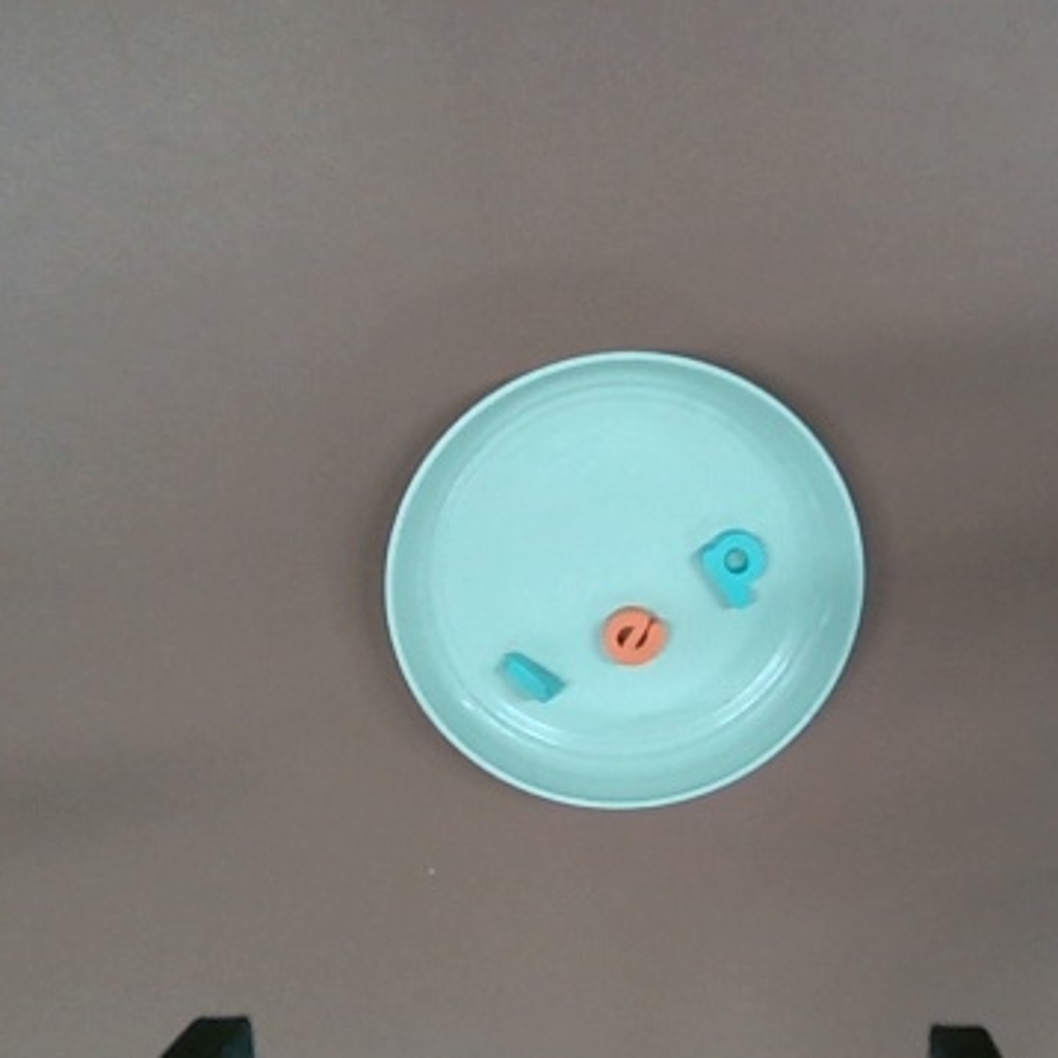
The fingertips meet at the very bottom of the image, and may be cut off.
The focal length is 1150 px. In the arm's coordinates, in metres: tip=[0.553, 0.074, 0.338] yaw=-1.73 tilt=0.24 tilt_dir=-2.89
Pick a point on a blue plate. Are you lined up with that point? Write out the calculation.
Blue plate: pixel (628, 542)
Spot straight below the gripper: (564, 515)
Error right in the image ≈ 0.026 m
Error up in the image ≈ -0.013 m
Image right, in the arm's axes = (cos(yaw), sin(yaw)) = (cos(-1.73), sin(-1.73)) = (-0.159, -0.987)
Image up, in the arm's axes = (-sin(yaw), cos(yaw)) = (0.987, -0.159)
Move = error right × image right + error up × image up = 0.026 × (-0.159, -0.987) + (-0.013) × (0.987, -0.159) = (-0.017, -0.024) m
Target = tip + move = (0.553, 0.074) + (-0.017, -0.024) = (0.536, 0.050) m
Distance to move = √((-0.017)² + (-0.024)²) = 0.029 m
Lined up (within 0.02 m)? 0.029 ≥ 0.02, so no
